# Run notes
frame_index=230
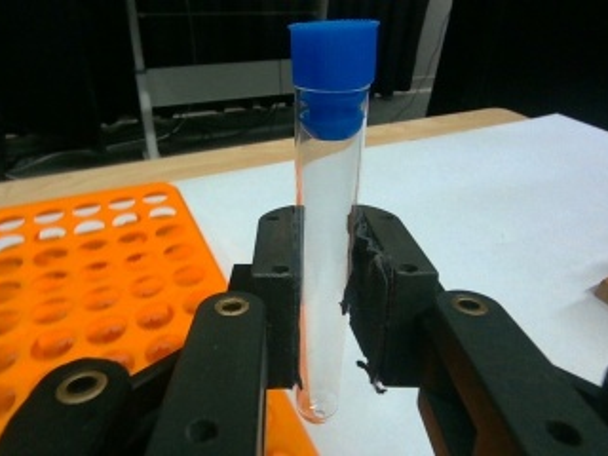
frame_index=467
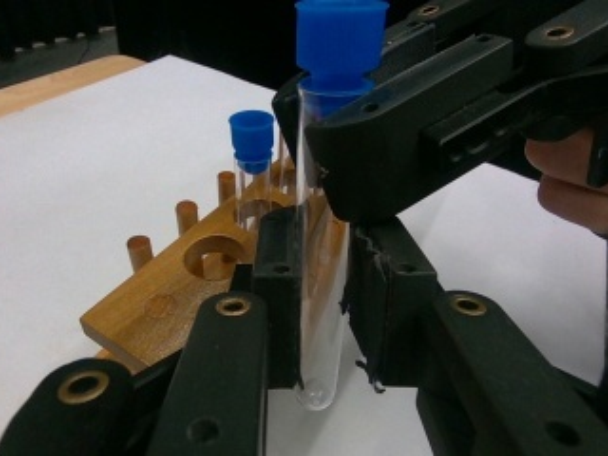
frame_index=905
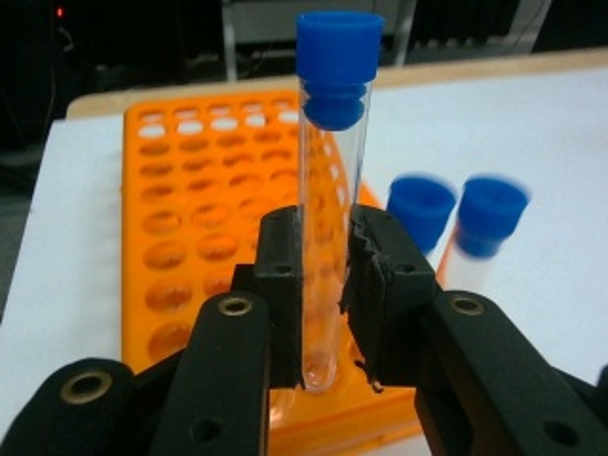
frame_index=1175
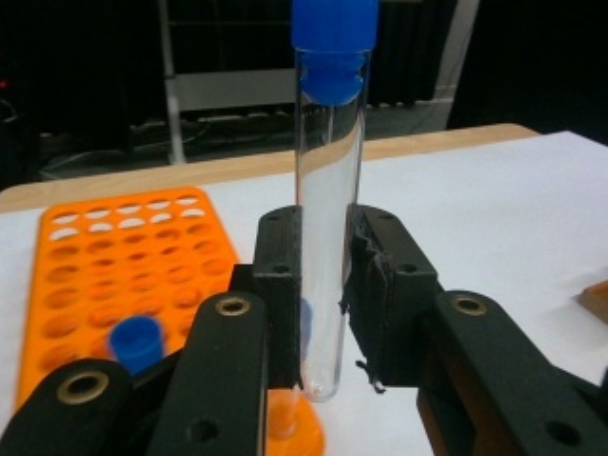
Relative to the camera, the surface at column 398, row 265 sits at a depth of 76 mm.
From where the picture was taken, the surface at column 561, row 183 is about 515 mm away.
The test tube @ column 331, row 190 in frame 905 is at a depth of 77 mm.
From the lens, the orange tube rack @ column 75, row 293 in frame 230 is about 206 mm away.
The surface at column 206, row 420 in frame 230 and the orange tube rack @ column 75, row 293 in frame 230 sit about 189 mm from each other.
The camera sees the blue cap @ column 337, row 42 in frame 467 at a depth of 61 mm.
